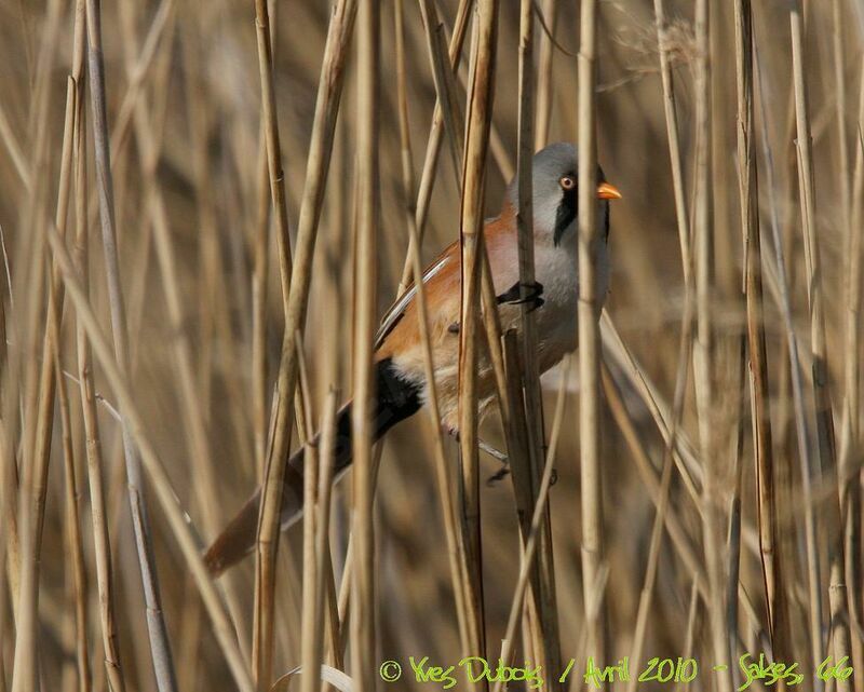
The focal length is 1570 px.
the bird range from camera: 42.8 cm.
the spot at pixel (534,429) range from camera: 33.2 cm.
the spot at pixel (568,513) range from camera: 56.1 cm.
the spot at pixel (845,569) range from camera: 36.6 cm.
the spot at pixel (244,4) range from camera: 53.6 cm.
